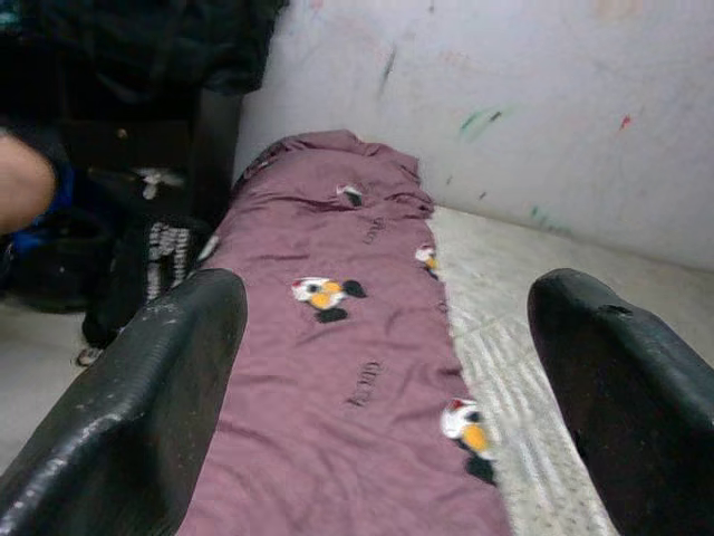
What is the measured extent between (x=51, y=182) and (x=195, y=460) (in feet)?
2.787

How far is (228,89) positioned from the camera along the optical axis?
95.8 cm

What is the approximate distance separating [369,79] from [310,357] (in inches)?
36.32

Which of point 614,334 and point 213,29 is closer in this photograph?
point 614,334

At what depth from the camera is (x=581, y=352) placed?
8.0 cm

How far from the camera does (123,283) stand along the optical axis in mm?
1068

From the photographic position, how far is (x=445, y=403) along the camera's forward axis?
0.613 m

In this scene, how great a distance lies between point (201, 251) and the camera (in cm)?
106.9

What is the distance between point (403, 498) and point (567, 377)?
444 mm

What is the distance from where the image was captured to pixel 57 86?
963 mm

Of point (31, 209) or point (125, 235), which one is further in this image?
point (125, 235)

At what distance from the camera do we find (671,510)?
60 millimetres

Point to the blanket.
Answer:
[345,367]

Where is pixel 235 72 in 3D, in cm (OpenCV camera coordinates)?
(-26.1, -41.2, 94.4)

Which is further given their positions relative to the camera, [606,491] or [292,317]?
[292,317]

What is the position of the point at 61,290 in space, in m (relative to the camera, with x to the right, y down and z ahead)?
(-0.718, 0.053, 1.082)

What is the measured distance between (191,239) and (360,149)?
0.536 m

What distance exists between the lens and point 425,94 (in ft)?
4.245
